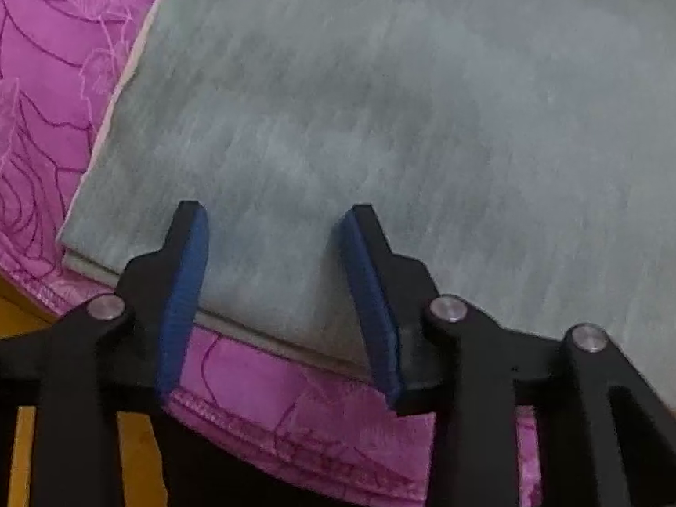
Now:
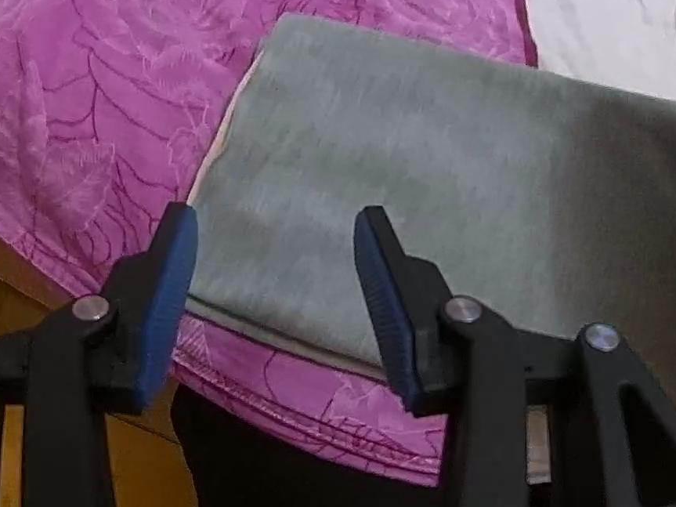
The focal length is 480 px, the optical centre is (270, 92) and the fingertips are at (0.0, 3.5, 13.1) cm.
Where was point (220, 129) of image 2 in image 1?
[136, 44]
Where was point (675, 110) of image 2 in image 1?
out of view
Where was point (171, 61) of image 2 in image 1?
out of view
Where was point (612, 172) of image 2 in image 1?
out of view
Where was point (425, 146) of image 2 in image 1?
[427, 45]
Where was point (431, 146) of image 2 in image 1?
[435, 45]
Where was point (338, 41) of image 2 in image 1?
out of view
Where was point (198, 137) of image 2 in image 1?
[115, 58]
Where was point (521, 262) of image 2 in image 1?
[574, 203]
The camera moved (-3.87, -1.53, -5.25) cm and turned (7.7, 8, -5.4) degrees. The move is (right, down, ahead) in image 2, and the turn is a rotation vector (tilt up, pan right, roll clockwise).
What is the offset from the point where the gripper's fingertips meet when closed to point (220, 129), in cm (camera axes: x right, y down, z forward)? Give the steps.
In image 1: (136, 44)
Lens distortion: small
With the camera's turn undone = (136, 44) rotated by (-7.7, -8, 5.4) degrees = (64, 92)
Disparity in x = 64 - 220 = -156 px
Pixels from centre = 64 - 270 = -206 px
Depth = (focal length * move right - pixels from centre * move ahead) / disparity = (480 * (-3.87) - (-206) * (-5.25)) / (-156) = (-1857.6 - 1081.5) / (-156) = -2939.1 / (-156) = 18.8 cm
Right of the camera = (x - centre x) * depth / focal length = (220 - 270) * 18.8 / 480 = -2.0 cm
Down from the camera = (y - centre y) * depth / focal length = (129 - 92) * 18.8 / 480 = 1.4 cm
From the fingertips = (right, down, depth) - fingertips = (-2.0, 1.4, 18.8) - (0.0, 3.5, 13.1) = (-2.0, -2.1, 5.7) cm
Between the fingers? no
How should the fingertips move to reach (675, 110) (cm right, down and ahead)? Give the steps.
In image 1: out of view, so can't triangulate
Depth by eye ≈ 22.0 cm
Right of the camera ≈ 25.3 cm
Down from the camera ≈ 1.1 cm
From the fingertips = (right, down, depth) - fingertips = (25.3, 1.1, 22.0) - (0.0, 3.5, 13.1) = (25.3, -2.4, 8.9) cm
Between the fingers? no
